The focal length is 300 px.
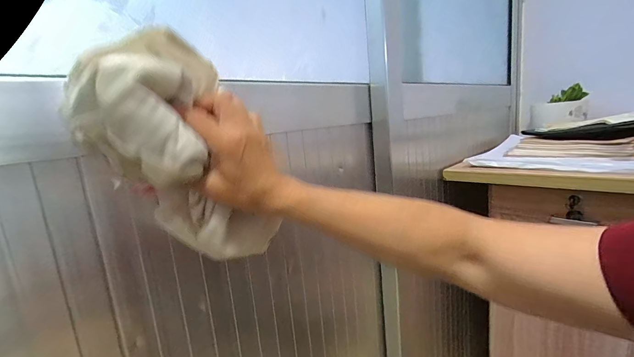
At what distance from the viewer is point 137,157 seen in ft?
0.760

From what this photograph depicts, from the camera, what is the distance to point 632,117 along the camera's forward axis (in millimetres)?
538

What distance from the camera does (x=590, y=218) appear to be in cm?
52.9

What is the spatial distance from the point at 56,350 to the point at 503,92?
1079 millimetres

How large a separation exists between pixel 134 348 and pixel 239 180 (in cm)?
20.4

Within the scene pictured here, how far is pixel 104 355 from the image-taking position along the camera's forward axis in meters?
0.287

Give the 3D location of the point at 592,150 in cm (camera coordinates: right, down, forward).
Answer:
(50.1, -5.0, 55.4)

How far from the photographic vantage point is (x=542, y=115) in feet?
2.997

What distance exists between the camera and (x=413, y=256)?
28.7 centimetres

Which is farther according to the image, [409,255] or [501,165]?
[501,165]

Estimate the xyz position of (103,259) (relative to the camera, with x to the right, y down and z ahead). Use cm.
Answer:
(-19.7, 7.5, 28.2)

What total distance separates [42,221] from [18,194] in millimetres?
27

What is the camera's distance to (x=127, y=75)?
0.217 m

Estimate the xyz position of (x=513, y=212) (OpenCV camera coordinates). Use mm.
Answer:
(402, 70, 624)

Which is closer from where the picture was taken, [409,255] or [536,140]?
[409,255]

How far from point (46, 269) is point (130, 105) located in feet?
0.529

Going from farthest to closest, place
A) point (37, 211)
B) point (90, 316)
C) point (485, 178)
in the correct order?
point (485, 178) > point (90, 316) > point (37, 211)

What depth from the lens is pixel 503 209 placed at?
24.96 inches

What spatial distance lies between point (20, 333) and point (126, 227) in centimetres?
10.7

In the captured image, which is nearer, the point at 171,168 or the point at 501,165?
the point at 171,168

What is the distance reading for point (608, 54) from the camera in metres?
0.746

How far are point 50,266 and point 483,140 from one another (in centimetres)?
103.6

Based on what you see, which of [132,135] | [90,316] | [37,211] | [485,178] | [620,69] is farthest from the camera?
[620,69]
